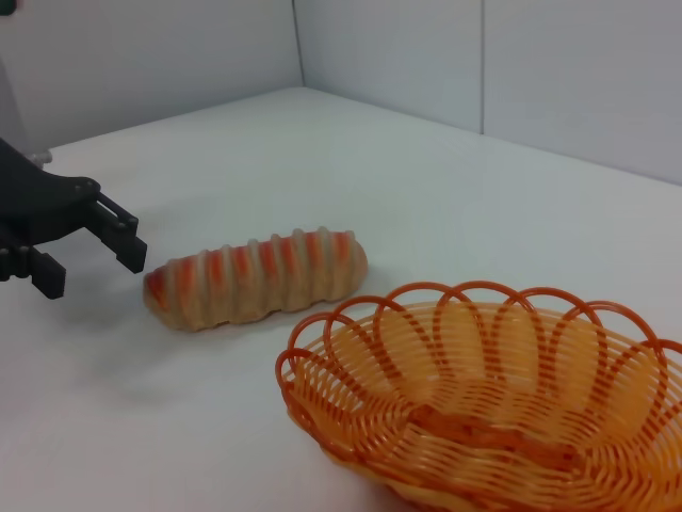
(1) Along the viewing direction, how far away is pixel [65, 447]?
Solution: 344 millimeters
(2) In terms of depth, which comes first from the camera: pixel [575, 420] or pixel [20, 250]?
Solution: Pixel [575, 420]
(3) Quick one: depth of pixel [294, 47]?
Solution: 1047 millimeters
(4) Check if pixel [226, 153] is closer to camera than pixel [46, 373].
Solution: No
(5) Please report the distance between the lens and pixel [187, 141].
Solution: 847 millimeters
